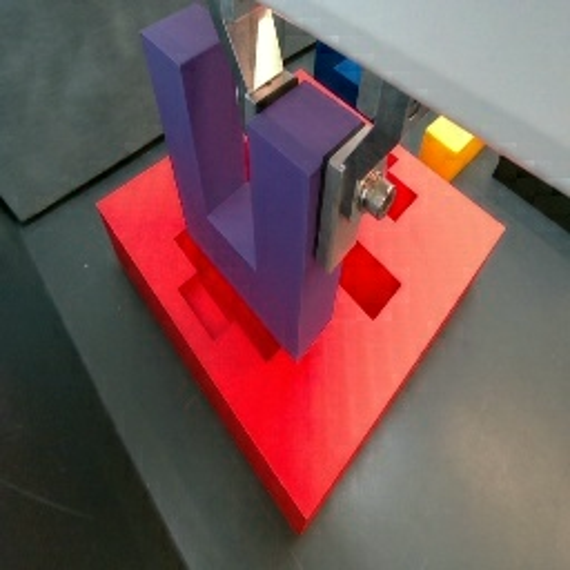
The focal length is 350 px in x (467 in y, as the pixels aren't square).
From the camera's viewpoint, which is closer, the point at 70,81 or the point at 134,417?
the point at 134,417

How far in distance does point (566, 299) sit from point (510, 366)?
88 millimetres

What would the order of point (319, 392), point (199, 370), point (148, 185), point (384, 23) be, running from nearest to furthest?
point (384, 23), point (319, 392), point (199, 370), point (148, 185)

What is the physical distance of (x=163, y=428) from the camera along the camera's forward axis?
0.248 meters

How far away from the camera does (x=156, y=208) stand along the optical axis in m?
0.271

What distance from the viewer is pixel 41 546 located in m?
0.134

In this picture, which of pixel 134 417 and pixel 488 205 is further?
pixel 488 205

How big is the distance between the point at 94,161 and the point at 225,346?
24.0 cm

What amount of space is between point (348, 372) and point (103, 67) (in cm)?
33.4

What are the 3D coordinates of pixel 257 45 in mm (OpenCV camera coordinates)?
(-7, -64, 123)

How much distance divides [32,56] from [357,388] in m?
0.364

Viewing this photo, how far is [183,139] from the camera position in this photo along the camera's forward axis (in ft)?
0.560

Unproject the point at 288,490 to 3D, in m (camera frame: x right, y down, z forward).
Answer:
(0.005, 0.081, 0.183)

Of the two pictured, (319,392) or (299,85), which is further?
(319,392)

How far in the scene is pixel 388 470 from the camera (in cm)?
24.0

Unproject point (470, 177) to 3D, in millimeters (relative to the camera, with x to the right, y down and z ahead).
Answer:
(213, -92, 382)

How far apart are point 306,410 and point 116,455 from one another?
12.6cm

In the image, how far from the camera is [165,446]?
242mm

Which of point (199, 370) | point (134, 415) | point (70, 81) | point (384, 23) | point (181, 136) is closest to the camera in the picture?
point (384, 23)

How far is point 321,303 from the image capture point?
175 millimetres

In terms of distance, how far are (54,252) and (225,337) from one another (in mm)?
202

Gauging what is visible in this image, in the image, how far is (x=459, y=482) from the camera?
23.8 centimetres

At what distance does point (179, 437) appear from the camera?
0.806 feet
